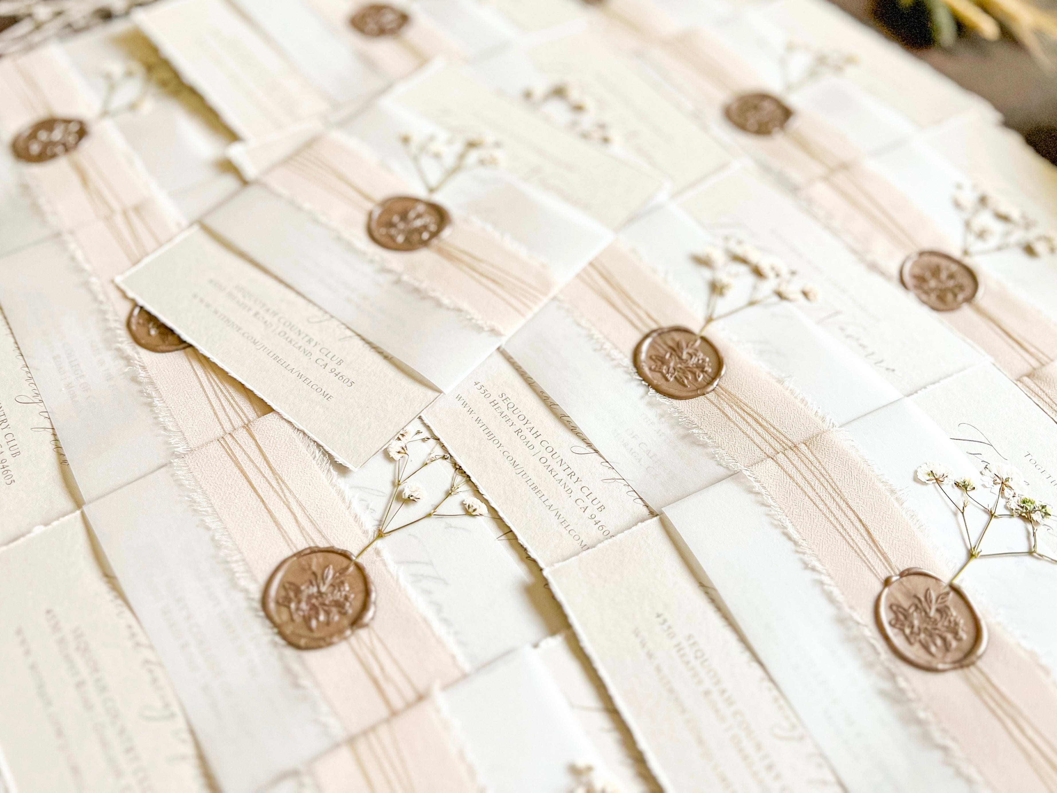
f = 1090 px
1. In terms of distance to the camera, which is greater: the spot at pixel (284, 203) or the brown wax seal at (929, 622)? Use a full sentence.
In this photo, of the spot at pixel (284, 203) and the brown wax seal at (929, 622), the more distant one is the spot at pixel (284, 203).
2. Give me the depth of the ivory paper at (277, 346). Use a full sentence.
Measured from the camera, the ivory paper at (277, 346) is 32.0 cm away.
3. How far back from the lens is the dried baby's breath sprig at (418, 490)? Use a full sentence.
The camera is separated from the dried baby's breath sprig at (418, 490) by 30.2 cm.
